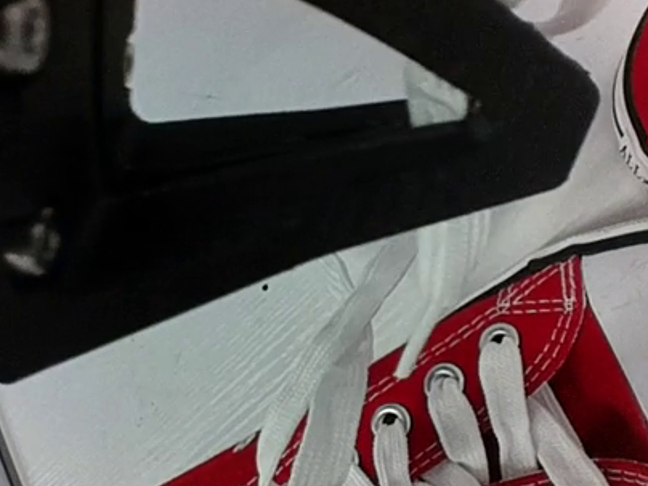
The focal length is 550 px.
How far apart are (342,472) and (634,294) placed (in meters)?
0.077

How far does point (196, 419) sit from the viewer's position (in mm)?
210

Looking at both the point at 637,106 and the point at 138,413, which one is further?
the point at 138,413

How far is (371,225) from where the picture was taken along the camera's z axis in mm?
64

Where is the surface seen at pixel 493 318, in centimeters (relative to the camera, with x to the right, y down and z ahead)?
(4.2, 1.8, 13.1)

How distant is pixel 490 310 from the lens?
0.436 ft

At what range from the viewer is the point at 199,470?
0.146 m

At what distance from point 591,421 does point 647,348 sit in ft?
0.070

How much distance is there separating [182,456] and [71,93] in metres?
0.196

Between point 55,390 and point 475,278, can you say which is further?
point 55,390

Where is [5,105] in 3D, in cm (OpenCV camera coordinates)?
(-2.6, -1.1, 3.9)

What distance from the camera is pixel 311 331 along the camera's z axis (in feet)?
0.641

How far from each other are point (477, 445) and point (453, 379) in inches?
0.65

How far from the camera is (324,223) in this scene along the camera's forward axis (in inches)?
2.43

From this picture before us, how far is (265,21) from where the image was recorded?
0.232m

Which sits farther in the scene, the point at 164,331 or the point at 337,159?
the point at 164,331

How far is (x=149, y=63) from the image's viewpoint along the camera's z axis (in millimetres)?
259
